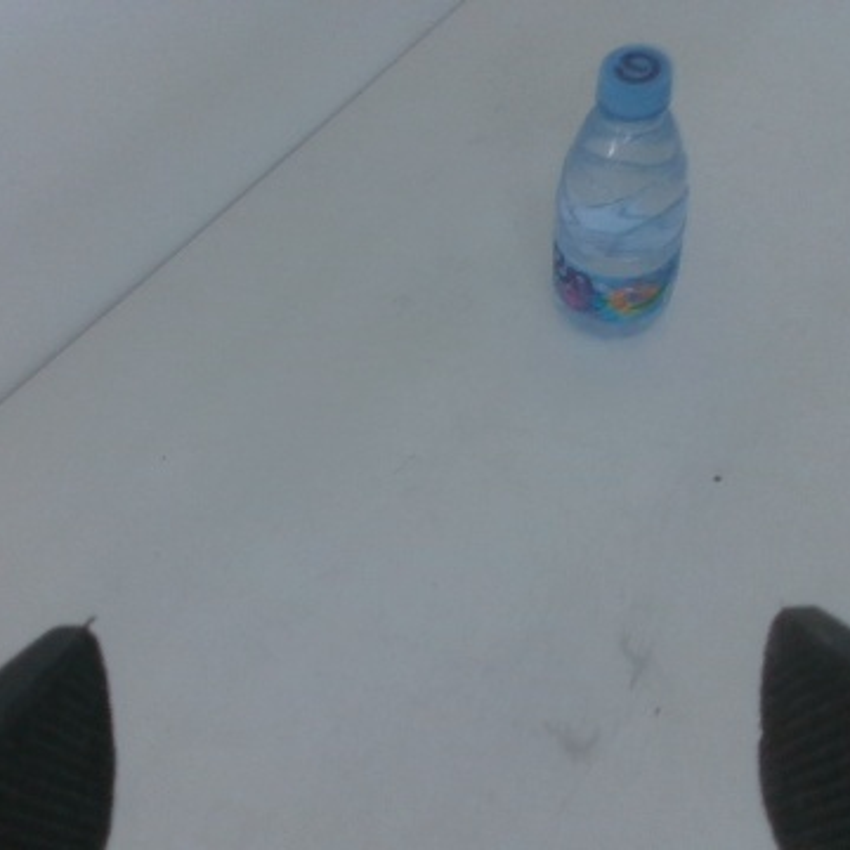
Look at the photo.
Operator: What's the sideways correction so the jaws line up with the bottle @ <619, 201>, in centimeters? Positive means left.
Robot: -9.8
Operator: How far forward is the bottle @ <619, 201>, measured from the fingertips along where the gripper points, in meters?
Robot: 0.389
